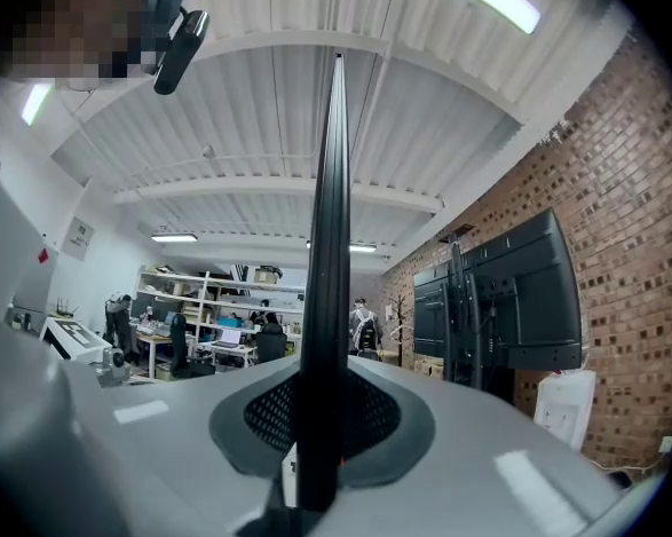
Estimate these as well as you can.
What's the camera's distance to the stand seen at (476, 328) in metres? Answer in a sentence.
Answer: Its depth is about 0.62 m.
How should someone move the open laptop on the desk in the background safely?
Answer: Close its lid gently, unplug any cables, and carry it with both hands by its base.
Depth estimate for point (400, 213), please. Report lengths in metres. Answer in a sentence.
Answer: It's roughly 2.23 m from the lens.
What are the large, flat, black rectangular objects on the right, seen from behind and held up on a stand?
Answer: They are display screens seen from the back.
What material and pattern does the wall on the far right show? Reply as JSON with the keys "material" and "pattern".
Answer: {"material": "brick", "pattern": "rows of tan and darker brown bricks"}
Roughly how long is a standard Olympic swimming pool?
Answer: 50 metres
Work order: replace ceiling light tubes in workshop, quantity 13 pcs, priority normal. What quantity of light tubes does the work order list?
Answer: 13 pcs
